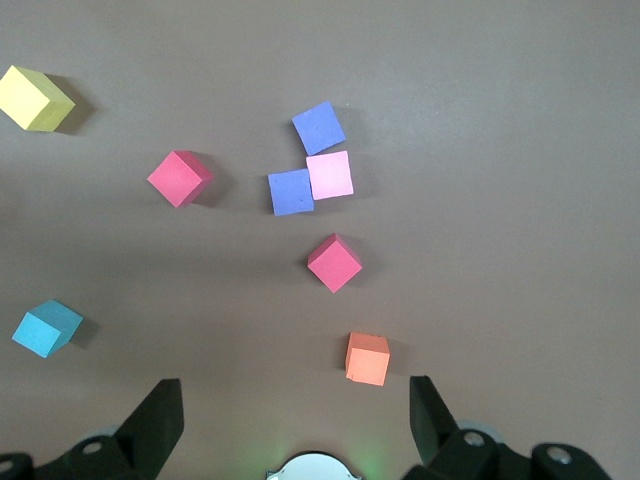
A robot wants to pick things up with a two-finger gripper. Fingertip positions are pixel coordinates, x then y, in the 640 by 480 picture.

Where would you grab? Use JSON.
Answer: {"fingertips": [[295, 141], [344, 118]]}

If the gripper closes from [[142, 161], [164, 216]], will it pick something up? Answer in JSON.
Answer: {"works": false, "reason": "slips"}

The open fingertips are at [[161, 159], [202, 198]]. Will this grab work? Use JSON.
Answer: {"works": true}

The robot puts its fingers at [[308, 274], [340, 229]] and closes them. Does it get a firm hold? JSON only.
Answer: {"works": true}

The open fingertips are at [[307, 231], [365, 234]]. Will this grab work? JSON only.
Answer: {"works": false, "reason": "slips"}

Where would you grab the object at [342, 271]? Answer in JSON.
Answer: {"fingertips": [[305, 258], [362, 262]]}

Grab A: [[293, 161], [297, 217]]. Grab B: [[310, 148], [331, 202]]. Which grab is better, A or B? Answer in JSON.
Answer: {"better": "A", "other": "blocked"}

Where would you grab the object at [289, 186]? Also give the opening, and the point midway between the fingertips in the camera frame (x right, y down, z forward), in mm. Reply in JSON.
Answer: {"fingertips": [[273, 168], [316, 208]], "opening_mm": 88, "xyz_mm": [-41, -80, 586]}

